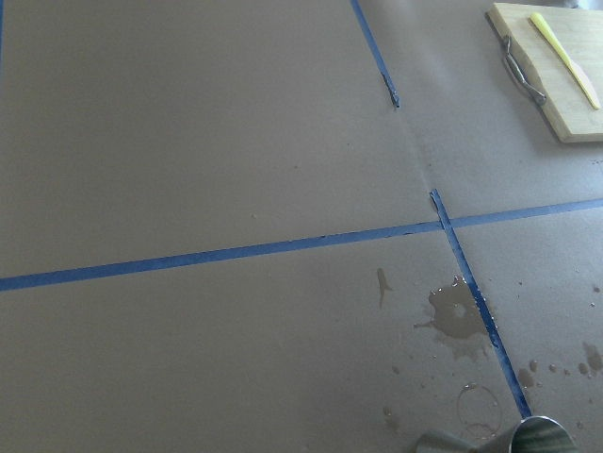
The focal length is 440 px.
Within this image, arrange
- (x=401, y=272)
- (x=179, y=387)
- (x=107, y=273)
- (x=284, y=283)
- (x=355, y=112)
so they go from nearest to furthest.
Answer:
(x=179, y=387) < (x=107, y=273) < (x=284, y=283) < (x=401, y=272) < (x=355, y=112)

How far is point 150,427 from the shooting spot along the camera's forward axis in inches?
11.94

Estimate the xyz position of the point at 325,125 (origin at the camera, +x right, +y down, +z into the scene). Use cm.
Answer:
(2.5, -11.0, 46.5)

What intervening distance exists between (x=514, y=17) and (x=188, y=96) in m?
0.485

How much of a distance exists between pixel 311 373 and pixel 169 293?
0.129m

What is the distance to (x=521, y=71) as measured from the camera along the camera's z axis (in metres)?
0.587

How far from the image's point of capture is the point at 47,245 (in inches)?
13.39

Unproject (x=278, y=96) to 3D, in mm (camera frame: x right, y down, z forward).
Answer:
(-25, -141, 467)

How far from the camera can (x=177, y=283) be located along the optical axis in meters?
0.352

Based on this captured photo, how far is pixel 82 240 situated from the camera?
1.143 feet

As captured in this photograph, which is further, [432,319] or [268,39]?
[268,39]

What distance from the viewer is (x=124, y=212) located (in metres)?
0.367

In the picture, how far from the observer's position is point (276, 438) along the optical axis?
32.0 centimetres

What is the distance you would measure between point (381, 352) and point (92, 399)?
0.222 metres

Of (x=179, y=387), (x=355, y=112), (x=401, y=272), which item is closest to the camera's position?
(x=179, y=387)

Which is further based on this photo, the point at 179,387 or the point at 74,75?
the point at 74,75

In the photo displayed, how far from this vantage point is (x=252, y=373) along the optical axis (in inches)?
13.21

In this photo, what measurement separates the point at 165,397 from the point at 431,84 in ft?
1.483

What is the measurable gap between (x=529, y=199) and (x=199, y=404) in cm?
40.6

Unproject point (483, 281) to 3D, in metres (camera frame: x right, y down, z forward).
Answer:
(0.177, 0.051, 0.426)

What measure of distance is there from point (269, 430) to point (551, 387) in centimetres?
25.8

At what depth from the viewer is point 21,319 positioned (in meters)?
0.313

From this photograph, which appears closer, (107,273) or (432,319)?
(107,273)
